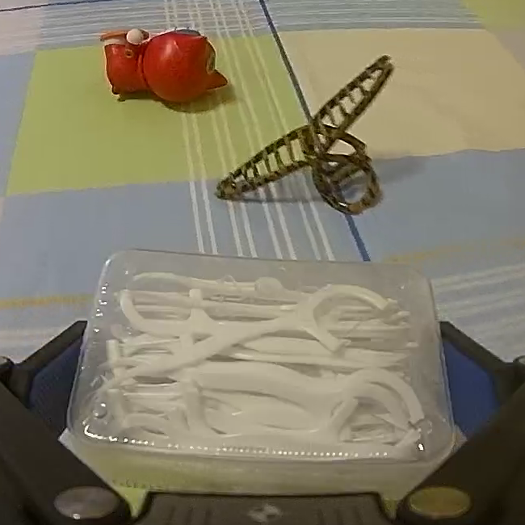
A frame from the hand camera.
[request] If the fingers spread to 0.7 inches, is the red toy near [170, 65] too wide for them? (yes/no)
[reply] Yes.
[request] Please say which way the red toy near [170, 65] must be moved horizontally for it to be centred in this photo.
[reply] Right.
